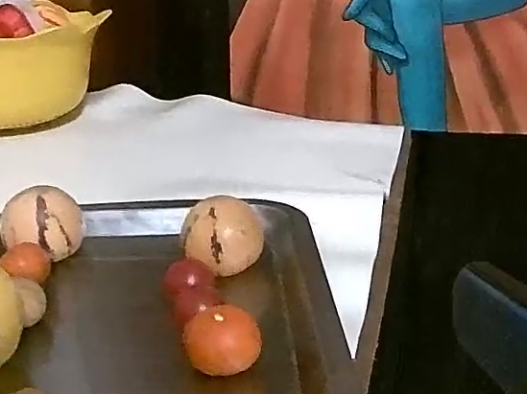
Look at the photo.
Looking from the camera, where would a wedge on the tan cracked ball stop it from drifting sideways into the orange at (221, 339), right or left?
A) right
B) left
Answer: A)
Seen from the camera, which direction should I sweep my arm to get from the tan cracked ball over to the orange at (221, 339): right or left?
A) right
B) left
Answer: A)
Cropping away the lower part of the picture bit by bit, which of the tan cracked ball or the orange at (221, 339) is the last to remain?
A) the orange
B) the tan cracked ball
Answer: B)
